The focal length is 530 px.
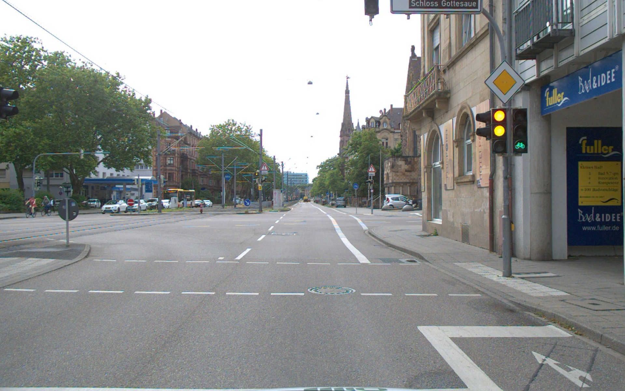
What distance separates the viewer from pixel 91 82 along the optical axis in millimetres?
68842

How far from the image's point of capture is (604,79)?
958 cm

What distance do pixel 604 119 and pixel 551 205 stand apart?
7.62 ft

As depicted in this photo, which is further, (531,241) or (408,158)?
(408,158)

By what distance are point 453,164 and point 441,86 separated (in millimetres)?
2502

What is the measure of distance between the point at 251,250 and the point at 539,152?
7.99 meters

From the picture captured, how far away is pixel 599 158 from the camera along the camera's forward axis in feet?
40.5

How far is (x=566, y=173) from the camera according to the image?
12275mm

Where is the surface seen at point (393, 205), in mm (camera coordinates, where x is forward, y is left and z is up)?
(64206, -9309, -1510)

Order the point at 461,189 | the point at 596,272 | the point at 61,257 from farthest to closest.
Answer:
1. the point at 461,189
2. the point at 61,257
3. the point at 596,272

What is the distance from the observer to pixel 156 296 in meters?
7.85

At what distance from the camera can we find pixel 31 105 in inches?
2658

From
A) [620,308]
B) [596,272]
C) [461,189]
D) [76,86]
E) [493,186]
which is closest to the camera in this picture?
[620,308]

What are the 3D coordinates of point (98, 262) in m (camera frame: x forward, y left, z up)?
(11.73, 4.89, -1.48)

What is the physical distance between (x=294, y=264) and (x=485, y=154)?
6.13 metres

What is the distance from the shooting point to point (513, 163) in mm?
12819

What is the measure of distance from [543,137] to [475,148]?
3.10 m

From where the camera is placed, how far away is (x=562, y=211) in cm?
1228

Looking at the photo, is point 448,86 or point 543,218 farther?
point 448,86

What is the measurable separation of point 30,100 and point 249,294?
231 ft

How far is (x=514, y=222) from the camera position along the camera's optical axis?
12.8 meters

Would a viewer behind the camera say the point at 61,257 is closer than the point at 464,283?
No

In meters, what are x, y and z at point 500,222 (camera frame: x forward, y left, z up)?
(13.20, -4.60, -0.73)
